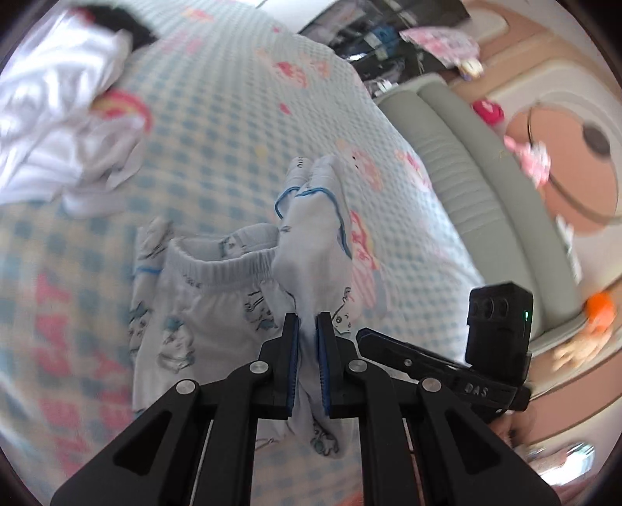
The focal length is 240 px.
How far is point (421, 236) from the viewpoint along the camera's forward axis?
547 mm

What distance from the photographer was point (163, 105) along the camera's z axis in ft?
0.700

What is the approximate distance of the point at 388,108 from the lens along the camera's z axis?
1.188m

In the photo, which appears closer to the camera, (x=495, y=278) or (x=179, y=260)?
(x=179, y=260)

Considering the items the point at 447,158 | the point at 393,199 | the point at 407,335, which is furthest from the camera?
the point at 447,158

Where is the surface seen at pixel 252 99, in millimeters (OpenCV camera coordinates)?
(-93, -275, 347)

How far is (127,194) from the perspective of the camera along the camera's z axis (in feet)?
0.500

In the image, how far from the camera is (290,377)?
7.6cm

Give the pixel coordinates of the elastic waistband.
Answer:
[222, 267]

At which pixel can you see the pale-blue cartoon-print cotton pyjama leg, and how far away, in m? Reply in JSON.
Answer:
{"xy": [311, 249], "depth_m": 0.118}

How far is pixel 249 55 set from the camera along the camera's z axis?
44.4cm

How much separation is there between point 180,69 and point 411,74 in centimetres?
240.9

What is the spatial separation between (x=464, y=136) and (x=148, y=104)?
1.247 metres

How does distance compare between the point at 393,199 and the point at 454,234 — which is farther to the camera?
the point at 454,234

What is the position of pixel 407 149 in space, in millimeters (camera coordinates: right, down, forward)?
(383, -407, 782)

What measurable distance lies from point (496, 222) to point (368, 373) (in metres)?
0.970

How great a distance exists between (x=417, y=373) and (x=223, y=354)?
0.123 meters

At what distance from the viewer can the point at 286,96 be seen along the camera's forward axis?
0.455 m

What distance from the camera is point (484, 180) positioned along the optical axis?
78.7cm
